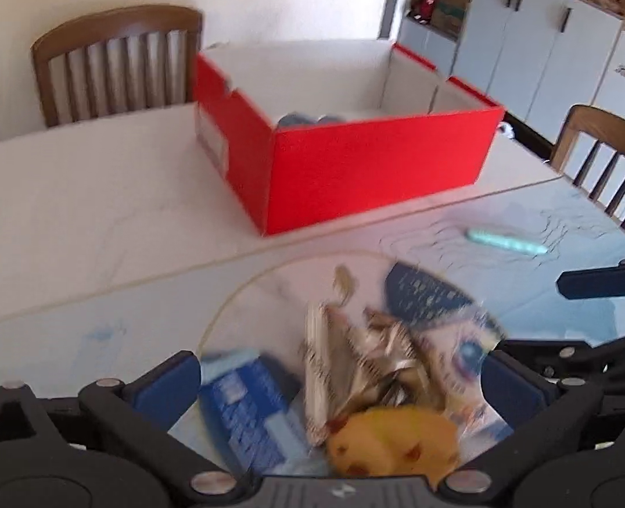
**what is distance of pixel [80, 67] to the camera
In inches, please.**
About 35.7 in.

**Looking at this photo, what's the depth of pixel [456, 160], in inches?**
About 17.6 in.

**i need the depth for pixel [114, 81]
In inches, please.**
About 39.3 in.

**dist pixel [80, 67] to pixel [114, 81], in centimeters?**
About 11.0 cm.

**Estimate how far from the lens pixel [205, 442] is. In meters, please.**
About 0.248 m.

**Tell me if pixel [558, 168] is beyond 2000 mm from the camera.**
No.

